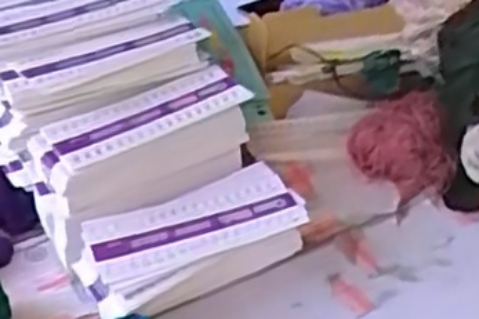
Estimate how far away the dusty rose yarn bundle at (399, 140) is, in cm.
115.5
